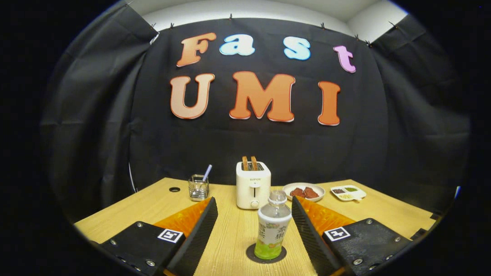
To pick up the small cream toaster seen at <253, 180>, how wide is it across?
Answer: Approx. 11.7 centimetres.
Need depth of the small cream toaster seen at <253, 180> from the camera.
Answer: Approx. 48.6 centimetres.
